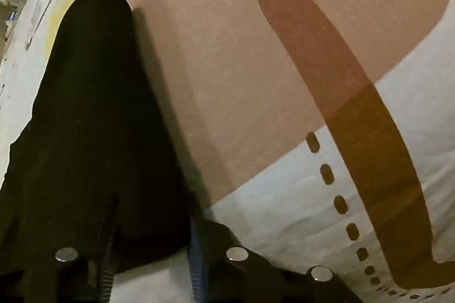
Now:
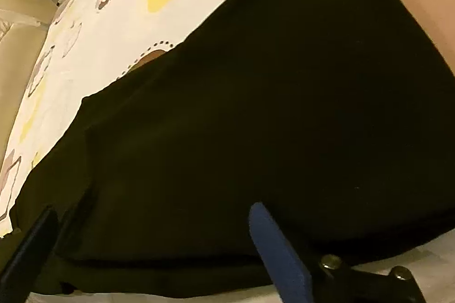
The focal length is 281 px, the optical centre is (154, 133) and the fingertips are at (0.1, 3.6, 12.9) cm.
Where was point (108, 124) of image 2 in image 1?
[16, 168]
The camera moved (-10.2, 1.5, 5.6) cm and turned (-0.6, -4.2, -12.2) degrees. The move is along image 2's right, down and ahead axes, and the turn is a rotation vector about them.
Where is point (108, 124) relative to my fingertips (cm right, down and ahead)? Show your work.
Match in image 1: (16, 168)
Lens distortion: too large to triangulate
Depth by eye: about 25.9 cm
Right of the camera: about -4.4 cm
Down from the camera: about -0.9 cm
Offset = (right, down, depth) - fingertips = (-4.4, -0.9, 25.9) - (0.1, 3.6, 12.9) = (-4.5, -4.5, 13.0) cm
Is that point where the fingertips would close? no
